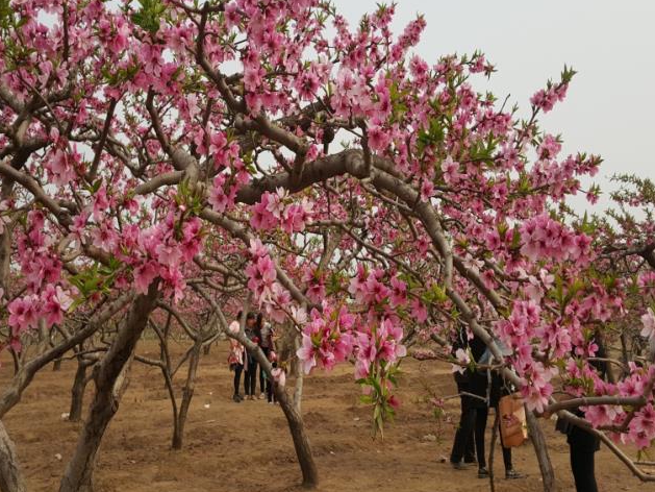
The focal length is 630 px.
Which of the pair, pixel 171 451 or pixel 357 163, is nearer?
pixel 357 163

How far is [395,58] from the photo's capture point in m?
7.51

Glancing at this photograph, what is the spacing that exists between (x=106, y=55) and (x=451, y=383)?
1467 cm

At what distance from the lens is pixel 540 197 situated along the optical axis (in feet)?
18.8

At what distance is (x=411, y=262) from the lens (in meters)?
9.00

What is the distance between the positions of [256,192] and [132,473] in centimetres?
553

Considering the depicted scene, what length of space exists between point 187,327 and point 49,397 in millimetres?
9117

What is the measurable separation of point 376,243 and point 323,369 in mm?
6119

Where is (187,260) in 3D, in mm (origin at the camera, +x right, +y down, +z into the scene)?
(-552, 55, 2466)

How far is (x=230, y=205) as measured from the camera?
10.6 feet

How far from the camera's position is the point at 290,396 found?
7.76 meters

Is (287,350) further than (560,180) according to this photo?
Yes

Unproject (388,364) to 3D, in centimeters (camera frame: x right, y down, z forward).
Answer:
(25, 50, 274)

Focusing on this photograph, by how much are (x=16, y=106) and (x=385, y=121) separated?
2842 mm

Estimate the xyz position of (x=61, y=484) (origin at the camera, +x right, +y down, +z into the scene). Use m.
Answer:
(-1.73, 1.55, 4.09)

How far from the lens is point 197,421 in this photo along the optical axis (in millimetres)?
11463

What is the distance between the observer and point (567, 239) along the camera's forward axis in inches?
138

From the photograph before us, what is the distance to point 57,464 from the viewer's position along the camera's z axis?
8.70 m

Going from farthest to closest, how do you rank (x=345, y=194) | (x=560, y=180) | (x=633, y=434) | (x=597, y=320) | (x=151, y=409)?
(x=151, y=409), (x=345, y=194), (x=560, y=180), (x=597, y=320), (x=633, y=434)

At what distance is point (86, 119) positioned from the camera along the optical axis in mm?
4812

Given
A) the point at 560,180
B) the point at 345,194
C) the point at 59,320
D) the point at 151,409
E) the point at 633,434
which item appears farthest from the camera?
the point at 151,409

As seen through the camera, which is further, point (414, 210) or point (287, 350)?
point (287, 350)

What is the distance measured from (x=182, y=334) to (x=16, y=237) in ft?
100
